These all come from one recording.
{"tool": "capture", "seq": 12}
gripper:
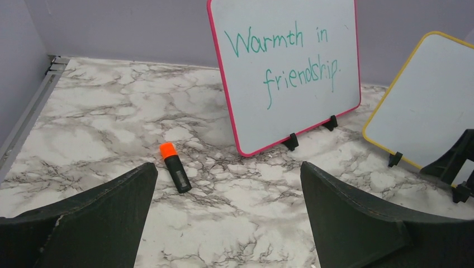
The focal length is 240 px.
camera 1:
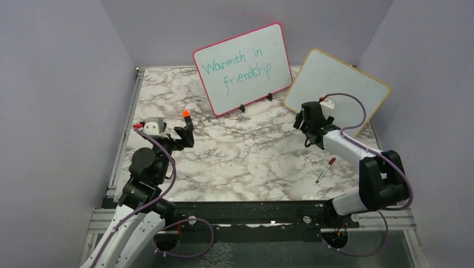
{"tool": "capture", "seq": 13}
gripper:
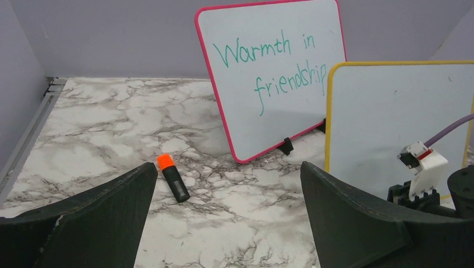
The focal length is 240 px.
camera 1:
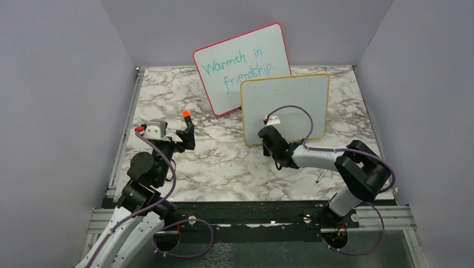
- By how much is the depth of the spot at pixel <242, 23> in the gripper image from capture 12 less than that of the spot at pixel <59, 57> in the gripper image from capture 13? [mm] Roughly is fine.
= 168
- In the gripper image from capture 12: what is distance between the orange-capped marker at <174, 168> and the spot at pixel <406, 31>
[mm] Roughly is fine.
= 762
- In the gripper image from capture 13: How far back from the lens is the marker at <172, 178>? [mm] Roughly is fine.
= 445
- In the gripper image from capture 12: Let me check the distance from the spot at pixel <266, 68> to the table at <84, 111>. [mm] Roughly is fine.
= 382
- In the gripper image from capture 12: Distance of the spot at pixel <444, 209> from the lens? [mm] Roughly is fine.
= 524
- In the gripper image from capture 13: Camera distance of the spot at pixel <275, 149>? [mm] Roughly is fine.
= 561
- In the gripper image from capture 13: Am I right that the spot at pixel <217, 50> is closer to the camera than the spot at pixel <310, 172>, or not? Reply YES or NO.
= NO
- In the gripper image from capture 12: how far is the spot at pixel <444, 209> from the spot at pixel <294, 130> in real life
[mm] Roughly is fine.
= 370
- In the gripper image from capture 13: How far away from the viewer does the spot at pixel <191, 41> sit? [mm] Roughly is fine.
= 635
